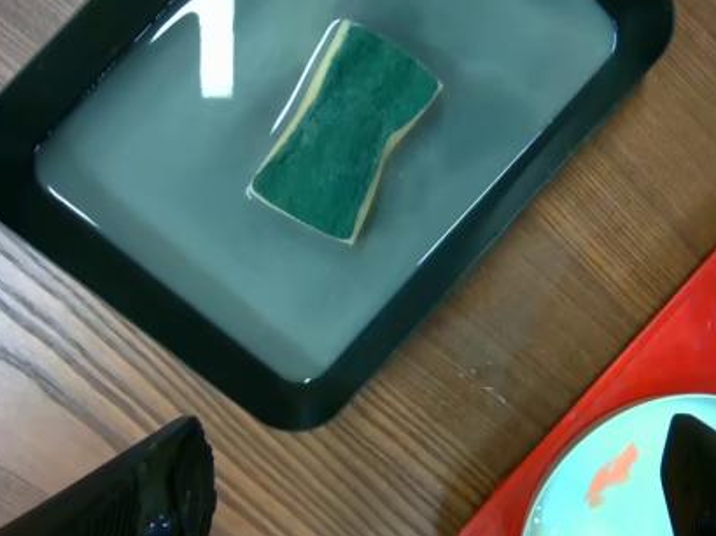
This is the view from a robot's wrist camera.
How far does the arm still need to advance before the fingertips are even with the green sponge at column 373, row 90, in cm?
In the gripper's forward direction, the gap from the tips to the green sponge at column 373, row 90 measures 18.5 cm.
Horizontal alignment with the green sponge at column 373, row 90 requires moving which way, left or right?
To bring the tool in line with the green sponge at column 373, row 90, nudge it left.
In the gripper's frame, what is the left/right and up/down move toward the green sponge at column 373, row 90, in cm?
The sideways and vertical offset from the gripper's axis to the green sponge at column 373, row 90 is 2.8 cm left and 2.4 cm up.
